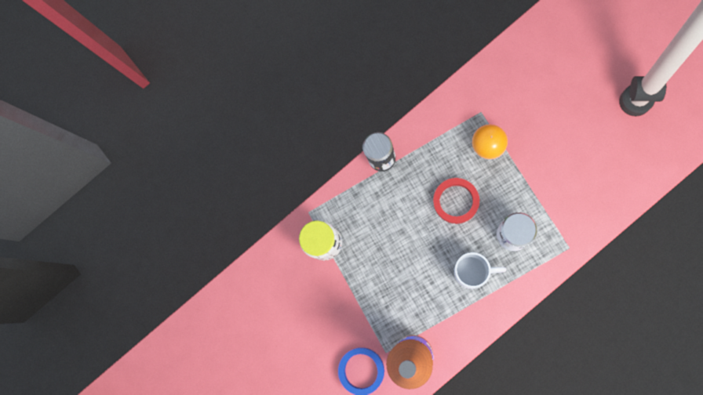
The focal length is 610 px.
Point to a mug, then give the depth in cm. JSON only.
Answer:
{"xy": [474, 270], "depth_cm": 139.2}

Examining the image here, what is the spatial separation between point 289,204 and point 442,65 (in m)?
0.769

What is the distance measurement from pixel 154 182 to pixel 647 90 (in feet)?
5.767

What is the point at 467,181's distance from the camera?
1409 mm

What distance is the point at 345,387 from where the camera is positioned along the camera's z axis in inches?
53.90

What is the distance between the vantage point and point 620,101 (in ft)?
4.605

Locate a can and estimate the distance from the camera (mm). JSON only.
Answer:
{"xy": [379, 151], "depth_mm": 1348}

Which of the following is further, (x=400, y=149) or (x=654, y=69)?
(x=400, y=149)

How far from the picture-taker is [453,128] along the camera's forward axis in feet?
4.786

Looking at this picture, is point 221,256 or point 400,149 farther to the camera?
point 221,256

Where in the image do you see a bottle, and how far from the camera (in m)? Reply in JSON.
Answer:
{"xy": [410, 362], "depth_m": 1.081}

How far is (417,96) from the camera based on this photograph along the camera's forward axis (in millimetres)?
2277

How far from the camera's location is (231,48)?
2.413 meters

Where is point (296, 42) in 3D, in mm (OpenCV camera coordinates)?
(-212, -603, 2379)

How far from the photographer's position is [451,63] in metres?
2.279

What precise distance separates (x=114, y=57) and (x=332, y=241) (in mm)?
1294

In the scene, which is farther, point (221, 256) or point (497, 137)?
point (221, 256)

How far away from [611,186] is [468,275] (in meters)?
0.383

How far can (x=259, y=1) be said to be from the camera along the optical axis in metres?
2.431

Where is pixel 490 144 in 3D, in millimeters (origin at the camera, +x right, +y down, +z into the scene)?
(312, -118, 1368)
